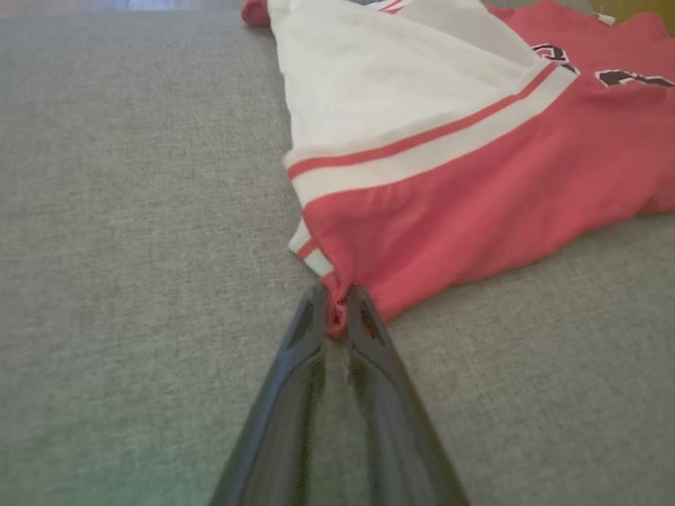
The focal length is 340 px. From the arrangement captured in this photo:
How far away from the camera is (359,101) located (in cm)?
12.9

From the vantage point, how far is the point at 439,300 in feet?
0.343

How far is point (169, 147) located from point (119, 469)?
0.103 m

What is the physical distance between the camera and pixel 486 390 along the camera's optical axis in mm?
90

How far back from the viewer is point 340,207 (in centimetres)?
10.0

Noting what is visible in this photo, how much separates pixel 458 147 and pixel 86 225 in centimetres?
12.2

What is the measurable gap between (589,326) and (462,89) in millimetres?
99

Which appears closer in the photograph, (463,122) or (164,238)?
(164,238)

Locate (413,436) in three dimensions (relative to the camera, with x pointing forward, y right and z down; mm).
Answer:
(58, 13, 32)

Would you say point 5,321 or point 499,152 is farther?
point 499,152

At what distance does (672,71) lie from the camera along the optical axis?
0.774 feet

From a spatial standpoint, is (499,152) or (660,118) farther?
(660,118)

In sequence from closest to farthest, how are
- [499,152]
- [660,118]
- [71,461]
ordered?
[71,461] < [499,152] < [660,118]

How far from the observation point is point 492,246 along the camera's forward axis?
0.110 m

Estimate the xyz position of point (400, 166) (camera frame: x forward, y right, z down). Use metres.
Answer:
(0.111, 0.020, -0.028)

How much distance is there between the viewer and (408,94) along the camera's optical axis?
0.133 meters

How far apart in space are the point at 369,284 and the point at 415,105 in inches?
2.88

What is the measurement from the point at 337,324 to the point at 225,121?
9.6 centimetres

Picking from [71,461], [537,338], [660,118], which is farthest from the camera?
[660,118]

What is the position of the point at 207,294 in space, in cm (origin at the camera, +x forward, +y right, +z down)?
(9.4, -3.6, 1.2)

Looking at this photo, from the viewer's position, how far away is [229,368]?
0.084m

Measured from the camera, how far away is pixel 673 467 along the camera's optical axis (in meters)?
0.086

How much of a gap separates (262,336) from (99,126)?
10.6 cm
